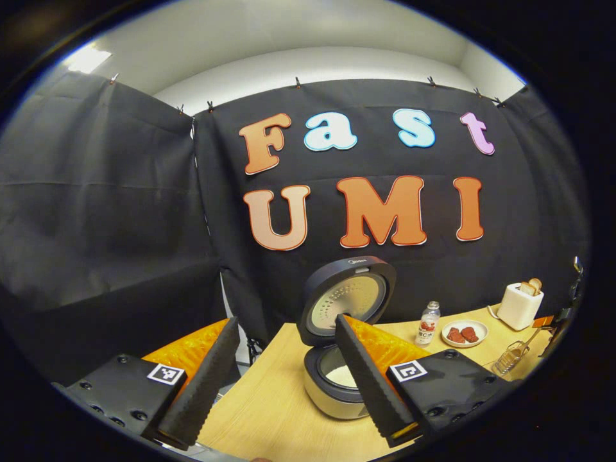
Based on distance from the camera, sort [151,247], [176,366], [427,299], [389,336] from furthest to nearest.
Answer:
1. [427,299]
2. [151,247]
3. [389,336]
4. [176,366]

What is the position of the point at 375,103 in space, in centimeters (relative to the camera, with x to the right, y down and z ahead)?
(33.3, -65.8, 74.2)

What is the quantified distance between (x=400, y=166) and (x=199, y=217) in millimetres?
979

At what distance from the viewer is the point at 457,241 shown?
0.712 metres

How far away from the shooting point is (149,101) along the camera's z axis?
58.5cm

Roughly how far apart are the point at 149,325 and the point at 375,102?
4.651 feet

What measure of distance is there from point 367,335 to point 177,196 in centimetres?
98.0

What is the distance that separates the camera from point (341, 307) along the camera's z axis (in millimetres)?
436

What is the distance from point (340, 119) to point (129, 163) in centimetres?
92.3

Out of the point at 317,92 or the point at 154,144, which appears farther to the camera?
the point at 317,92

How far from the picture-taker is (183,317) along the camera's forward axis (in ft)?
2.261

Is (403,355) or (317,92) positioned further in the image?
(317,92)

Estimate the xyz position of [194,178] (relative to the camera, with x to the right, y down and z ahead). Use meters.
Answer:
(-0.597, -0.323, 0.945)

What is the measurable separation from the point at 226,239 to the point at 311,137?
0.701 metres

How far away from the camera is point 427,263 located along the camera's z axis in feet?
2.436

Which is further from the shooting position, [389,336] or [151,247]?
[151,247]

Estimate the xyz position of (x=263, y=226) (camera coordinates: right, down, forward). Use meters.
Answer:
(-0.203, -0.025, 0.920)

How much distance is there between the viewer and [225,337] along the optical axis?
0.106m

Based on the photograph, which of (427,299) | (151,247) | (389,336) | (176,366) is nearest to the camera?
(176,366)

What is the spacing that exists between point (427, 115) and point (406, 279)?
838mm

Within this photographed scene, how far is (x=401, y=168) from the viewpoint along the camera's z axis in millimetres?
747

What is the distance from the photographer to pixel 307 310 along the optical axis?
14.17 inches

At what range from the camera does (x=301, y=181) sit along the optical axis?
0.856 metres
